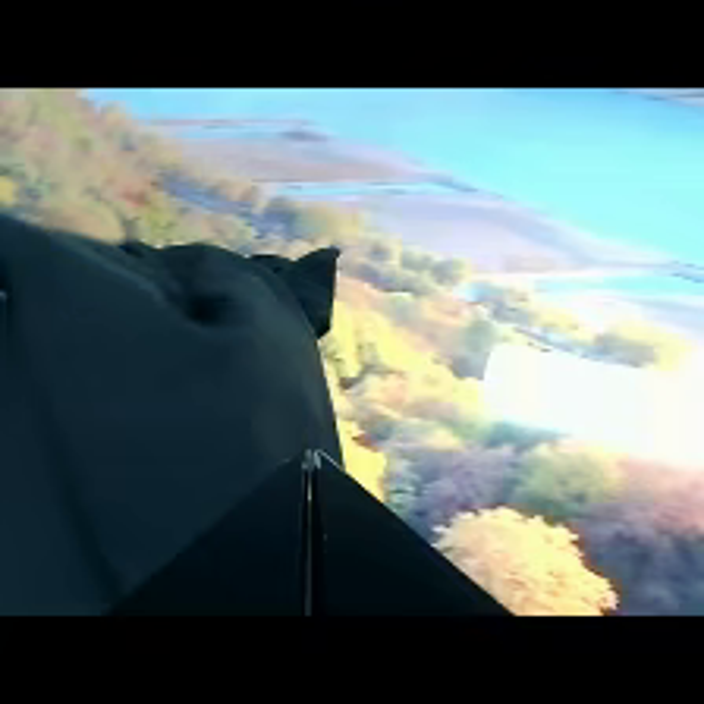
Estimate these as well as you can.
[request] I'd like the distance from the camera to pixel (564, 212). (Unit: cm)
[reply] Looks like 50 cm.
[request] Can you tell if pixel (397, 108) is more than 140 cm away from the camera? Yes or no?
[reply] No.
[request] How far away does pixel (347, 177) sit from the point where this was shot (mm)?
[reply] 562 mm or so.
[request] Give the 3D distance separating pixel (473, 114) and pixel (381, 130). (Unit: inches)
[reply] roughly 3 in
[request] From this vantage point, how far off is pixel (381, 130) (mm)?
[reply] 570 mm.
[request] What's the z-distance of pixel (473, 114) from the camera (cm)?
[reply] It's 55 cm away.
